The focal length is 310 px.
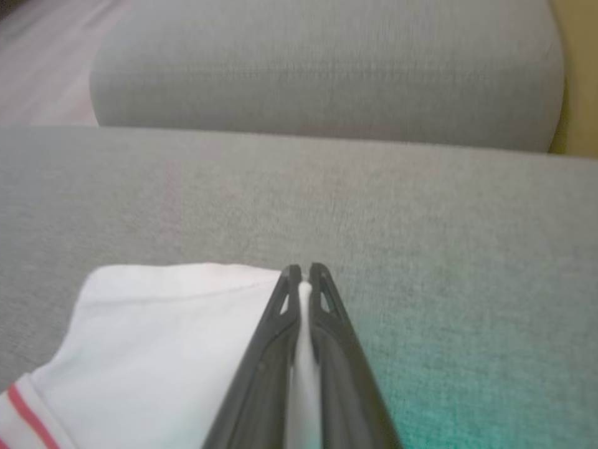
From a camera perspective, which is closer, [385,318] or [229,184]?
[385,318]

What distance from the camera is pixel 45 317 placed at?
13.8 cm

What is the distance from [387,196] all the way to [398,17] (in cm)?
24.7

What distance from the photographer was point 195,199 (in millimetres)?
174

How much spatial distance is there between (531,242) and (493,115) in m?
0.218

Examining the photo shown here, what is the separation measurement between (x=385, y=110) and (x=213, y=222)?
226mm

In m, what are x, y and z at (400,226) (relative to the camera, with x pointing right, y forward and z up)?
(0.046, 0.139, -0.001)

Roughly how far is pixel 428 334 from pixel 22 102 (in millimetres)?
1587

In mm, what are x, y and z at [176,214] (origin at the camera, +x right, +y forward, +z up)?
(-67, 168, 5)

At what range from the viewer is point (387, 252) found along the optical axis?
0.132m

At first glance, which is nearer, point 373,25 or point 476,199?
point 476,199

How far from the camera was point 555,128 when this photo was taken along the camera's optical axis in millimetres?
298

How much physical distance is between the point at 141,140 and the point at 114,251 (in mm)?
89

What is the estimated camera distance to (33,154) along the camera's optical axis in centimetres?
23.6

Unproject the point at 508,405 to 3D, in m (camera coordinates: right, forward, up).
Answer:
(0.065, 0.088, -0.055)

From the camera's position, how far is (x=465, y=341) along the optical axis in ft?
0.337

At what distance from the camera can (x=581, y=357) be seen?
0.305ft

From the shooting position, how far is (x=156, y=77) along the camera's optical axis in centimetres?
36.6

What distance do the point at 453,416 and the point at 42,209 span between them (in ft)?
0.796

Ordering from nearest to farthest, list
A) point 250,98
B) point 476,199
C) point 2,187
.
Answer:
point 476,199 < point 2,187 < point 250,98

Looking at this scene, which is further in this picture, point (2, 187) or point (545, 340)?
point (2, 187)

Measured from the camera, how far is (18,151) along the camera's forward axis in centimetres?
24.3

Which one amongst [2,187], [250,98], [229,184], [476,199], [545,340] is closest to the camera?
[545,340]
